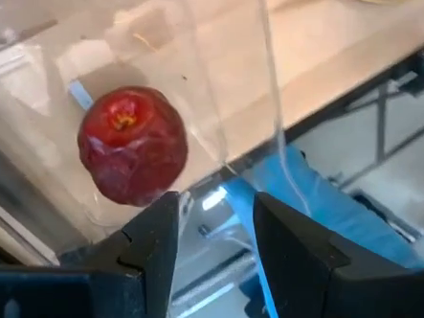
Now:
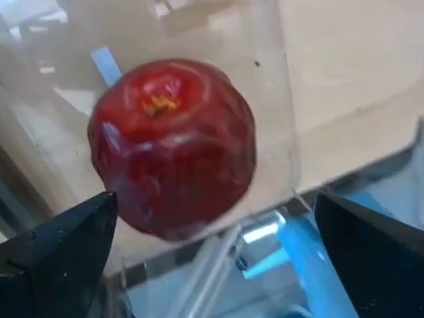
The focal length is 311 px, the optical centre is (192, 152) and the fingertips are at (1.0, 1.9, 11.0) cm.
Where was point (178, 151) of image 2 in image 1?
[138, 150]
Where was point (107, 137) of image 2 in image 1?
[94, 146]
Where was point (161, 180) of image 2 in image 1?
[130, 168]
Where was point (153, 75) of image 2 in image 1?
[116, 100]
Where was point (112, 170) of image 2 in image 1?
[99, 166]
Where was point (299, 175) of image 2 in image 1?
[226, 150]
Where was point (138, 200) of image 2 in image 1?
[118, 183]
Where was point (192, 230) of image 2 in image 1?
[153, 196]
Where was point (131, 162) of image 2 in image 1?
[111, 160]
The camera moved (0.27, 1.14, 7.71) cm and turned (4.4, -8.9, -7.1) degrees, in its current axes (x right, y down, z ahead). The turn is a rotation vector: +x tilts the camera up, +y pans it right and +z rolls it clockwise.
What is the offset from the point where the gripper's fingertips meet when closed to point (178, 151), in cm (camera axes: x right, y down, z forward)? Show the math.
Same point in image 1: (138, 150)
Lens distortion: small
Corrected for the turn = (138, 150) rotated by (-4.4, 8.9, 7.1) degrees = (186, 170)
Disparity in y = 170 - 151 = 19 px
Pixels from centre = 170 - 152 = 18 px
Depth = (focal length * move down - pixels from centre * move ahead) / disparity = (311 * 1.14 - 18 * 7.71) / 19 = (354.54 - 138.78) / 19 = 215.76 / 19 = 11.4 cm
Right of the camera = (x - centre x) * depth / focal length = (178 - 192) * 11.4 / 311 = -0.5 cm
Down from the camera = (y - centre y) * depth / focal length = (151 - 152) * 11.4 / 311 = 0.0 cm
Offset = (right, down, depth) - fingertips = (-0.5, 0.0, 11.4) - (1.0, 1.9, 11.0) = (-1.5, -1.9, 0.4) cm
Is that point where the fingertips would close? maybe
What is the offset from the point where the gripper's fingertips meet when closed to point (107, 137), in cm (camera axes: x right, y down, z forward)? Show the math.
Same point in image 1: (94, 146)
Lens distortion: small
Corrected for the turn = (94, 146) rotated by (-4.4, 8.9, 7.1) degrees = (145, 161)
Disparity in x = 145 - 107 = 38 px
Pixels from centre = 145 - 192 = -47 px
Depth = (focal length * move right - pixels from centre * move ahead) / disparity = (311 * 0.27 - (-47) * 7.71) / 38 = (83.97 - (-362.37)) / 38 = 446.34 / 38 = 11.7 cm
Right of the camera = (x - centre x) * depth / focal length = (107 - 192) * 11.7 / 311 = -3.2 cm
Down from the camera = (y - centre y) * depth / focal length = (137 - 152) * 11.7 / 311 = -0.6 cm
Offset = (right, down, depth) - fingertips = (-3.2, -0.6, 11.7) - (1.0, 1.9, 11.0) = (-4.2, -2.5, 0.7) cm
Is that point where the fingertips would close? no
